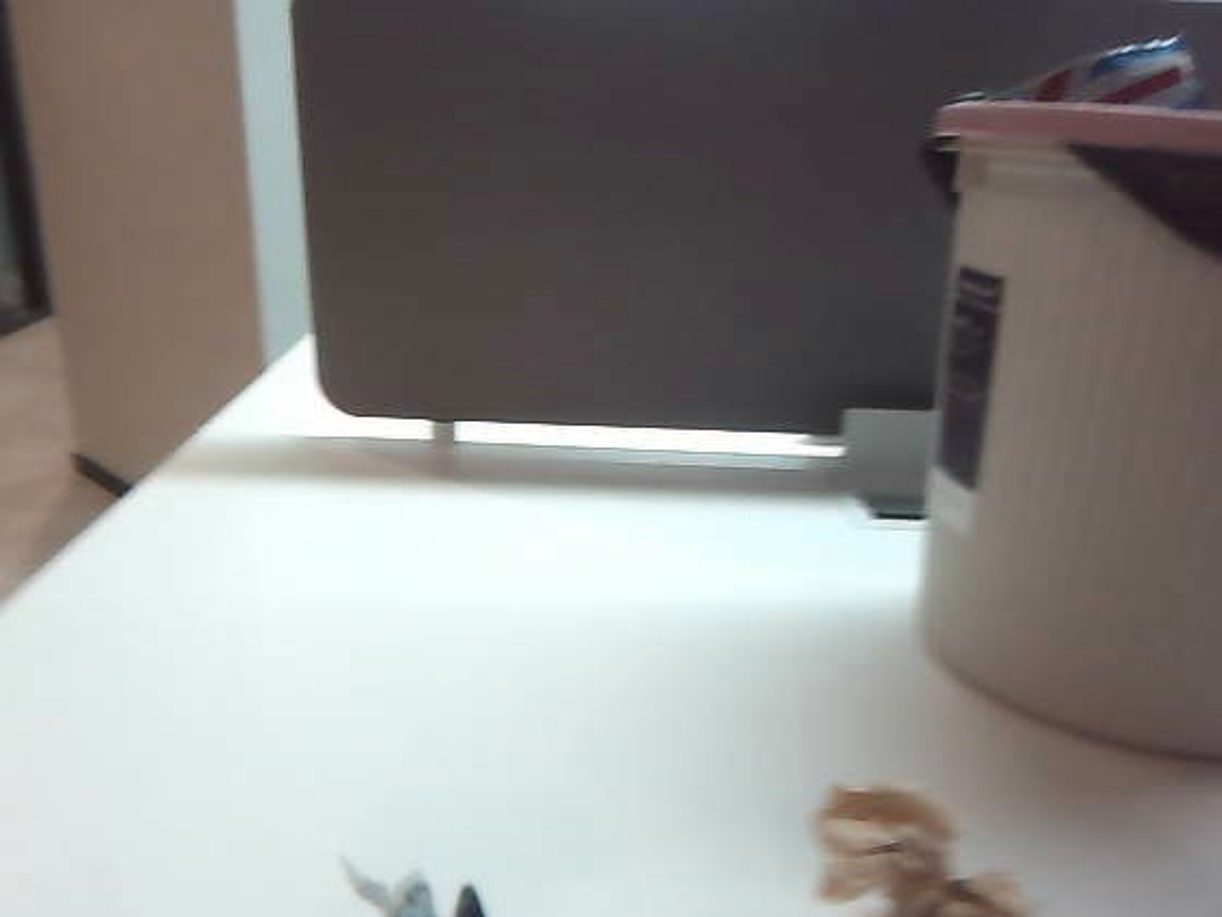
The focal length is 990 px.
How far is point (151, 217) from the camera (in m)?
2.096
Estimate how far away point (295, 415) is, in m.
0.878
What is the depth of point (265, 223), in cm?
185.5
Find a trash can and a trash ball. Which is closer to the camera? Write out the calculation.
Trash can: pixel (1081, 437), depth: about 40.5 cm
Trash ball: pixel (930, 894), depth: about 31.6 cm
Depths: 31.6 < 40.5
Answer: trash ball
